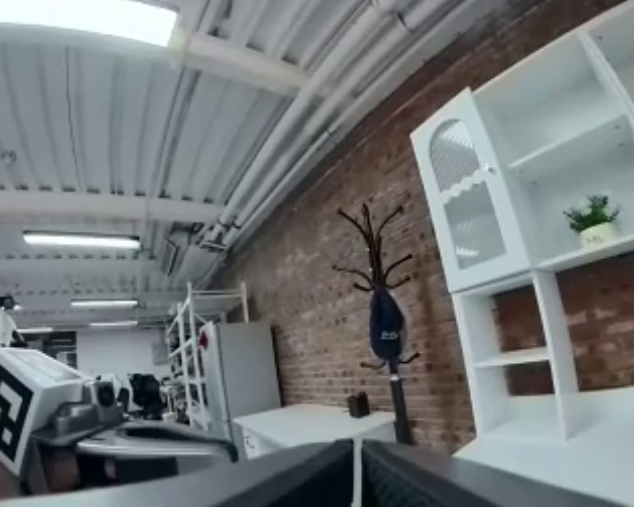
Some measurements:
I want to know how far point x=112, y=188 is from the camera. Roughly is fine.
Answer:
288 cm.
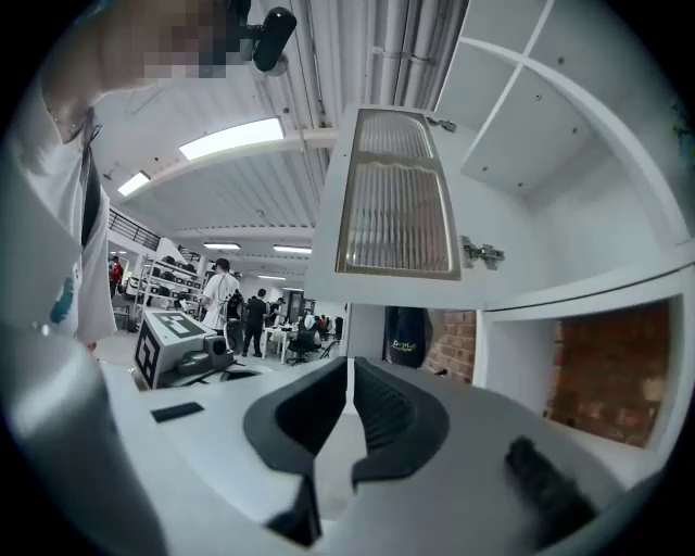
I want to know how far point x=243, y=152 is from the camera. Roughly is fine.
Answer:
127 cm.
